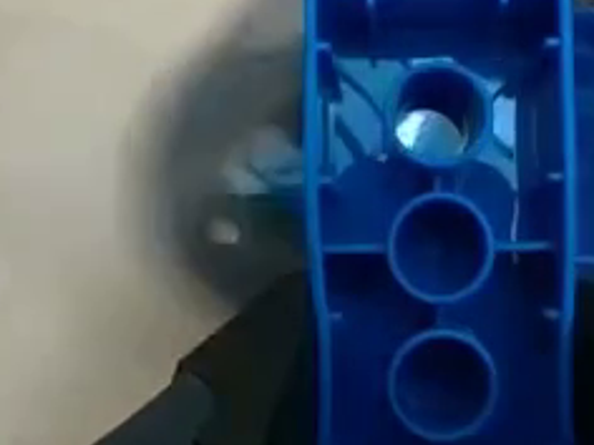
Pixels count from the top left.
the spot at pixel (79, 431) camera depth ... 20 cm.
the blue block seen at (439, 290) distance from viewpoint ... 10 cm.
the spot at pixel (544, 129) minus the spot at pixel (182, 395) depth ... 3 cm.
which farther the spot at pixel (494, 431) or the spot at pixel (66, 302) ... The spot at pixel (66, 302).
